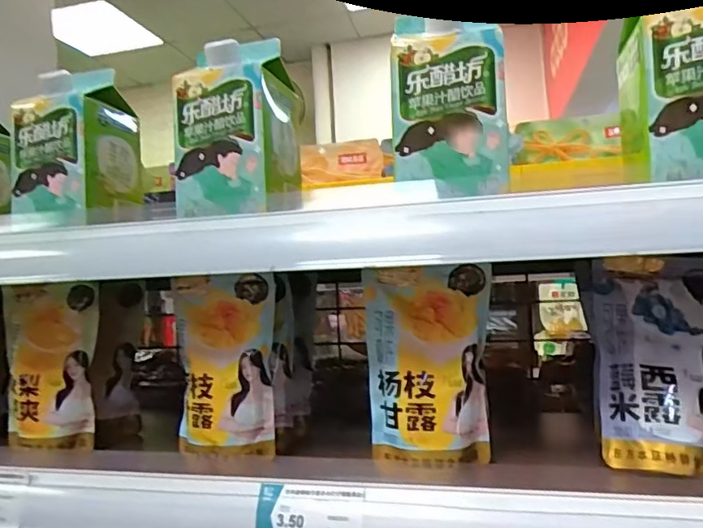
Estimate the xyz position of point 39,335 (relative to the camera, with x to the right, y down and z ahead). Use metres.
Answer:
(-0.257, 0.059, 0.451)

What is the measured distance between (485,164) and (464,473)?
0.200 meters

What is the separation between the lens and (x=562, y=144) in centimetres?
60.2

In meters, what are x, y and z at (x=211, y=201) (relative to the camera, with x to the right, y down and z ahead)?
(-0.099, -0.044, 0.387)

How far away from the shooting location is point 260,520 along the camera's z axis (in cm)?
34.9

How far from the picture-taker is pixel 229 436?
0.390 m

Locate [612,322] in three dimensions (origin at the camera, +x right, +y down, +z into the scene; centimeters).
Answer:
(18.1, 4.1, 38.0)

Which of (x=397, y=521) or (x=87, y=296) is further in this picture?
(x=87, y=296)

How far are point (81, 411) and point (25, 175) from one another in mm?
195

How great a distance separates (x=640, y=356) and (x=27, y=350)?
460 millimetres

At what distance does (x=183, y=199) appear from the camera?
39.1 cm

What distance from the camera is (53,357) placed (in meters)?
0.454

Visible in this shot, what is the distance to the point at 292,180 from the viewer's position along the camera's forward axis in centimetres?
42.1

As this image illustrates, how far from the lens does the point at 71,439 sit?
436 mm

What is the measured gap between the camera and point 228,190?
38.0 cm

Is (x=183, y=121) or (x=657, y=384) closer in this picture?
(x=657, y=384)

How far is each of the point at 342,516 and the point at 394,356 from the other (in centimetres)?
10.5

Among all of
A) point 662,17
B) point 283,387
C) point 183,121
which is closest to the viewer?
point 662,17

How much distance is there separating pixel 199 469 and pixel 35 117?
1.007 feet

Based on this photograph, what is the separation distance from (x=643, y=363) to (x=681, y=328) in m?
0.040

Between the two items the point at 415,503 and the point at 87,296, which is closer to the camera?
the point at 415,503

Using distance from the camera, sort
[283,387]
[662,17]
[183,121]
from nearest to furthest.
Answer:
[662,17], [183,121], [283,387]

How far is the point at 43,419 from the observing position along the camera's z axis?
1.418ft
